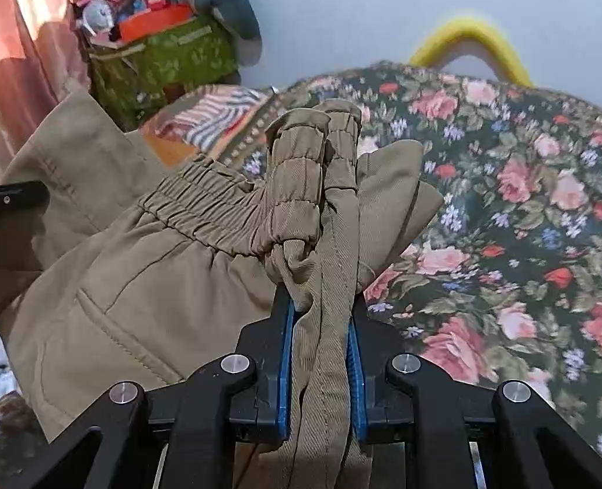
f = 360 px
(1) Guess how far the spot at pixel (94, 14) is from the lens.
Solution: About 120.6 centimetres.
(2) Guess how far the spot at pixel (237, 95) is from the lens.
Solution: About 81.9 centimetres.
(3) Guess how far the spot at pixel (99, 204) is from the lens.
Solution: About 24.3 centimetres.
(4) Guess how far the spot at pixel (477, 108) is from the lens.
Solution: About 43.0 centimetres.
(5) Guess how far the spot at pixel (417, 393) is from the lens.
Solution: About 7.0 centimetres.
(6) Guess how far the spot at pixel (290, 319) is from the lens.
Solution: About 10.4 centimetres.
